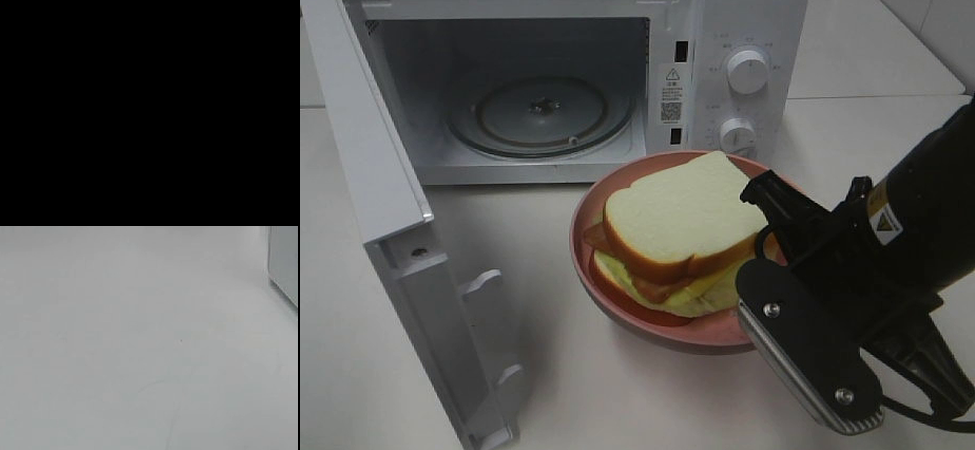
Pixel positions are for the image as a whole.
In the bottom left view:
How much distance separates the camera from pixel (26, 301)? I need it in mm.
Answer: About 569 mm.
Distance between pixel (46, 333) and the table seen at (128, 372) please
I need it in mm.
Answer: About 96 mm.
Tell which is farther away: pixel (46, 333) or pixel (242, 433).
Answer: Pixel (46, 333).
